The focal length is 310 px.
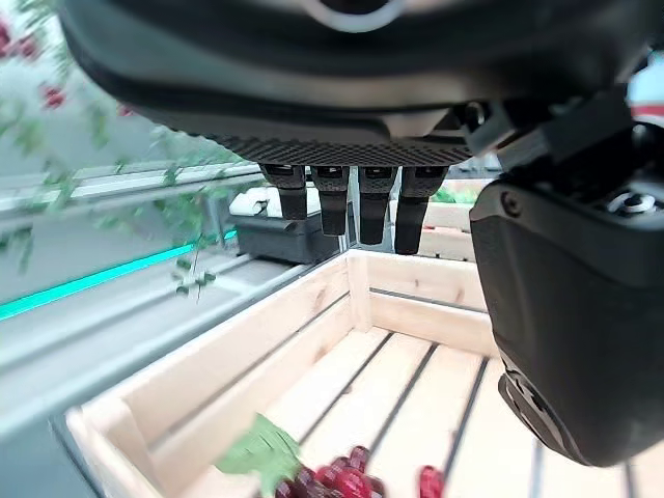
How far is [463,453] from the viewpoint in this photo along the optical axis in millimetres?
291

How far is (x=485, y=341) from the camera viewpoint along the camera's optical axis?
0.416m

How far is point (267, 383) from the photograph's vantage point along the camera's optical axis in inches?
14.70

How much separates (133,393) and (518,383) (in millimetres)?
288

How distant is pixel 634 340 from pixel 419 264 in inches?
14.95

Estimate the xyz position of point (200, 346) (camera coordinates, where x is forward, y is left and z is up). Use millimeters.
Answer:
(311, 144, -85)

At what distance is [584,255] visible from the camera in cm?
6.0

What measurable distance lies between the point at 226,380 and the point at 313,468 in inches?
4.90

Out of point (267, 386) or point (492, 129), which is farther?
point (267, 386)

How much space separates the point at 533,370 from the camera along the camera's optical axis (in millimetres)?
83

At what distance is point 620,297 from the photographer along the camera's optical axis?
6.0 centimetres

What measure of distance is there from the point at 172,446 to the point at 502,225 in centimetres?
34.1

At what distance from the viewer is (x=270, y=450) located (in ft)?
1.061

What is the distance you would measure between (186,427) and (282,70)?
0.343 metres

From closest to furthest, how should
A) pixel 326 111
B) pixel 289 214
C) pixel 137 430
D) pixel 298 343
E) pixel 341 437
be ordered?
pixel 326 111 → pixel 289 214 → pixel 137 430 → pixel 341 437 → pixel 298 343

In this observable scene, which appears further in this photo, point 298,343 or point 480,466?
point 298,343

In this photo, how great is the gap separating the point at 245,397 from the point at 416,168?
0.332 metres

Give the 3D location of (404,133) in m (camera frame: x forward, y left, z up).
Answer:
(0.064, -0.012, 0.026)

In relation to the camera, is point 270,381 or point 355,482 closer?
point 355,482

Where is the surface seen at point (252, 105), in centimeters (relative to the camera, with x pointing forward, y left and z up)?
(5.6, 1.7, 2.7)

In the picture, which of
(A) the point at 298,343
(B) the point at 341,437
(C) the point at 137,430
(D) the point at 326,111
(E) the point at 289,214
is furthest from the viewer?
(A) the point at 298,343

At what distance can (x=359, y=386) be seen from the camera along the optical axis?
1.285 feet

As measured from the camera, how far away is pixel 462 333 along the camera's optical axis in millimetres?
434
